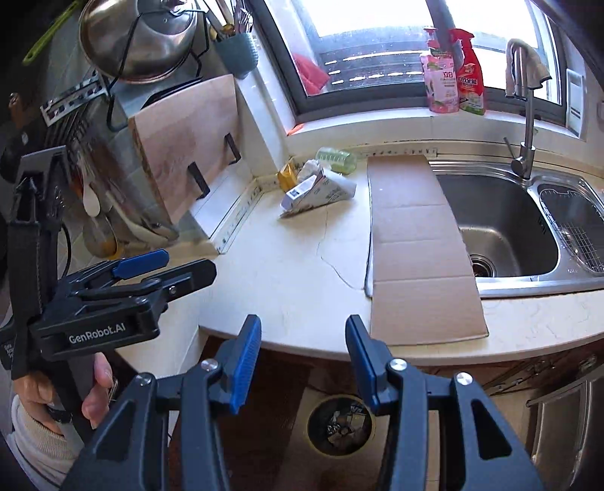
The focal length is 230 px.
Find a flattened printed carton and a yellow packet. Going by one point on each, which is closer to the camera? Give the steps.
Flattened printed carton: pixel (317, 193), depth ≈ 47.6 cm
Yellow packet: pixel (287, 176), depth ≈ 58.6 cm
Compare the depths: 47.6 < 58.6
Answer: flattened printed carton
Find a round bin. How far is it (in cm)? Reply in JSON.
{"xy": [340, 423], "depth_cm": 75.2}
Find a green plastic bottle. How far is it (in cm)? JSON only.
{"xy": [336, 155], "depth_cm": 56.4}
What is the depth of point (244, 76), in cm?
44.3
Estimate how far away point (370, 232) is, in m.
0.42
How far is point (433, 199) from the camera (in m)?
0.41
